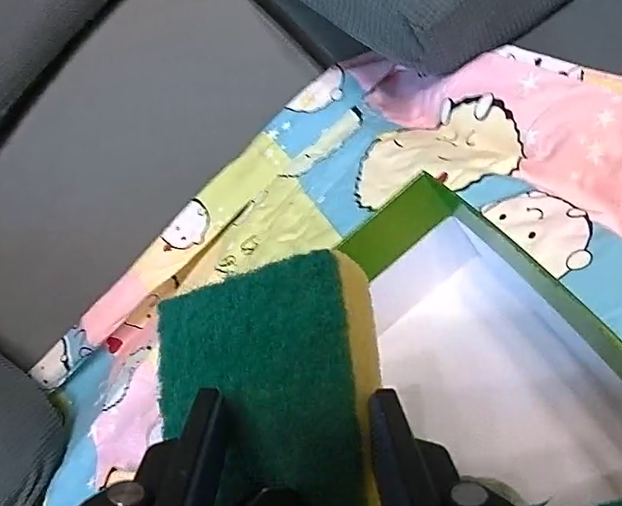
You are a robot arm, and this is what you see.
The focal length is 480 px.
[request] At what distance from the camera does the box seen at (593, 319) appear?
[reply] 13.5 cm
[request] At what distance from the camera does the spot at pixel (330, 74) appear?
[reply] 57.0 cm
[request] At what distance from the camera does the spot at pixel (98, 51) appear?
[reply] 53.4 cm
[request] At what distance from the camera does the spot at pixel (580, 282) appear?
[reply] 22.9 cm
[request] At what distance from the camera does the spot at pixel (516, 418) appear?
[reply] 20.0 cm
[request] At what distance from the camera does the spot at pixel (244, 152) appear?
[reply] 57.7 cm
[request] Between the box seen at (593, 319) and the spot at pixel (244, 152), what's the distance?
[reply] 49.6 cm
